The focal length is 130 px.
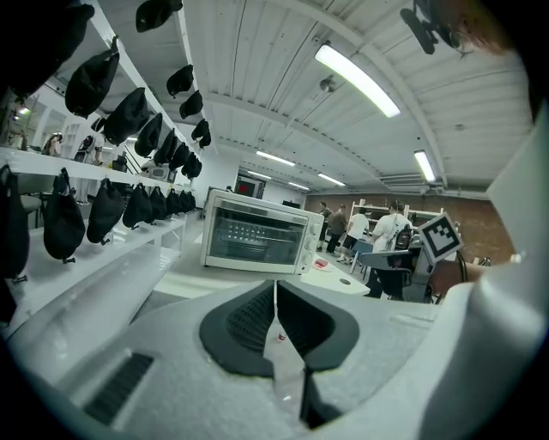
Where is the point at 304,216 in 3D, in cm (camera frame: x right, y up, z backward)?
(11.3, 0.6, -47.0)

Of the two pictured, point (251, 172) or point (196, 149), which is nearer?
point (196, 149)

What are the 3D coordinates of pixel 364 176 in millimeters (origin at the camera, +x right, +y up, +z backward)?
(3053, 1397, -3786)

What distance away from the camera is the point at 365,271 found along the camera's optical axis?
245.5cm

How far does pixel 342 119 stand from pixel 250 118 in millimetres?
1921

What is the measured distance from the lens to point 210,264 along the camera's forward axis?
0.398 meters

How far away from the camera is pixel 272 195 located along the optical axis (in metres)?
4.636

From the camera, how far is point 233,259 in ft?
1.414

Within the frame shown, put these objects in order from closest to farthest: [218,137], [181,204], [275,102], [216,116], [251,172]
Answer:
[181,204], [275,102], [216,116], [218,137], [251,172]

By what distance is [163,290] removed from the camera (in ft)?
0.768

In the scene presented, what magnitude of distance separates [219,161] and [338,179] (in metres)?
4.299

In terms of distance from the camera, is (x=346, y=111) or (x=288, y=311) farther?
(x=346, y=111)

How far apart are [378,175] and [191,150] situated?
4.650 metres

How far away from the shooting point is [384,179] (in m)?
3.237

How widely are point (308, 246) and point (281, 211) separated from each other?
174mm

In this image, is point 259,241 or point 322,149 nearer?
point 259,241

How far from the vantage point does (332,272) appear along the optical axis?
609mm

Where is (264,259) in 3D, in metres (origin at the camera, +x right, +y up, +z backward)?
(-0.036, -0.157, -0.465)

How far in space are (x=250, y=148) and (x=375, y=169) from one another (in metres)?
3.959

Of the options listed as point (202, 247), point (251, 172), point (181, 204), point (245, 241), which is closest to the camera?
point (202, 247)

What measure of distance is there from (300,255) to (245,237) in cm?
22.2

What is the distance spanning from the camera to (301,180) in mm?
4655

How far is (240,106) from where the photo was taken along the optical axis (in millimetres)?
1913
